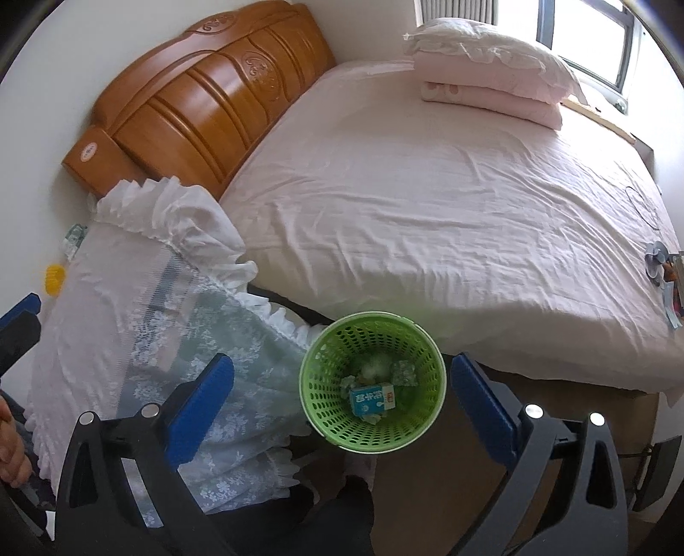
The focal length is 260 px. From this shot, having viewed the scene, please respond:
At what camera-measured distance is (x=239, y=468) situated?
463mm

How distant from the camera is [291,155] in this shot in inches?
31.85

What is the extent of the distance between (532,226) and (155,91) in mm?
1135

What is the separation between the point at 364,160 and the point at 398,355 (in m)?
0.57

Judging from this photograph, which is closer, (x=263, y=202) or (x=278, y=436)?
(x=278, y=436)

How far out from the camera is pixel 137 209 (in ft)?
1.06

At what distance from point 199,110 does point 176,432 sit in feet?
2.97

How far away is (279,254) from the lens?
0.64m

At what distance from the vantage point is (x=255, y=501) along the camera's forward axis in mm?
455

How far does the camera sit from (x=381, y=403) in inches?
23.46

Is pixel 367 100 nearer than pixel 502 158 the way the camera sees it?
No

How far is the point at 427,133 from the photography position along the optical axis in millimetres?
756

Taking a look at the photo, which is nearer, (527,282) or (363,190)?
(527,282)

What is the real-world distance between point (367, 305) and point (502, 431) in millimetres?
501

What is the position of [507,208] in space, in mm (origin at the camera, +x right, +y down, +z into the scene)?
(436, -192, 573)

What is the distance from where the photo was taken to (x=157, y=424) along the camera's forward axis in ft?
0.20

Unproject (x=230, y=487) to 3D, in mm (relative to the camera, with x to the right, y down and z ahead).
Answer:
(-241, 448, 406)

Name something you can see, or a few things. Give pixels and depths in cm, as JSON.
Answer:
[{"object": "perforated green plastic basket", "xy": [316, 398], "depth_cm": 49.8}, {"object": "small carton", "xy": [371, 400], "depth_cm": 59.4}]
